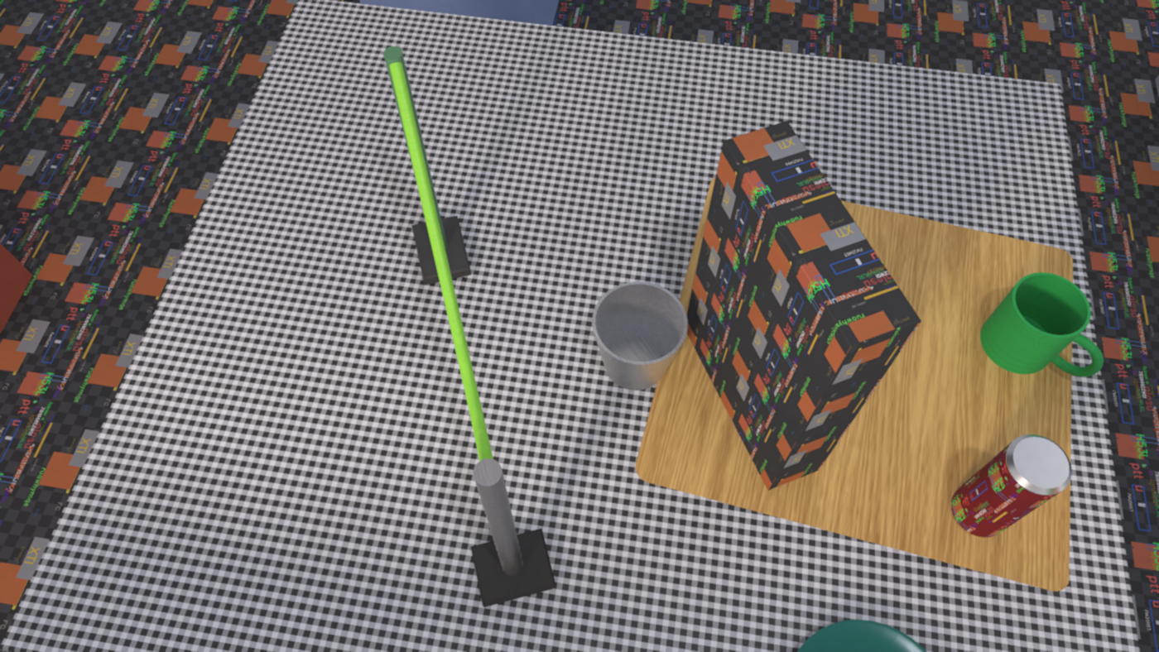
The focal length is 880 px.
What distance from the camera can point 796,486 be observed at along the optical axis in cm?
85.7

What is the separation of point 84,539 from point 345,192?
1.492 feet

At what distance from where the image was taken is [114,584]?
812 mm

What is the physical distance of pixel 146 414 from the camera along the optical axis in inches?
35.21

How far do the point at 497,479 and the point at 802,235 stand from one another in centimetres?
27.9

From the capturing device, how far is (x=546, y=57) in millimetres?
1139

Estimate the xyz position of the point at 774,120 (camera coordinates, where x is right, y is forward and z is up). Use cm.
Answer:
(24.1, 108.6, 25.4)

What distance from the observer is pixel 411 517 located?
2.763 ft

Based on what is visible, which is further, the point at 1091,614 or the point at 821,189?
the point at 1091,614

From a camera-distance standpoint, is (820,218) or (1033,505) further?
(1033,505)

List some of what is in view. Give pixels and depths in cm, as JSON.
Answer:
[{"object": "box", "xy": [790, 305], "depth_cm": 66.3}, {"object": "cup", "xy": [638, 333], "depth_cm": 92.8}]

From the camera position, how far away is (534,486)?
0.86 meters

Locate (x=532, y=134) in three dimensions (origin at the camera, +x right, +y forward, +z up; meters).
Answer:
(-0.057, 1.075, 0.234)

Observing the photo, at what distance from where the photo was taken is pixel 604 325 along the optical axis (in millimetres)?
887

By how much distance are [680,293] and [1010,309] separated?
32.9 cm

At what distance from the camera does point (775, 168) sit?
2.187 feet

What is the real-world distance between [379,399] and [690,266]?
1.203 ft

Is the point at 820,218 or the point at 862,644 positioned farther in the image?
the point at 862,644
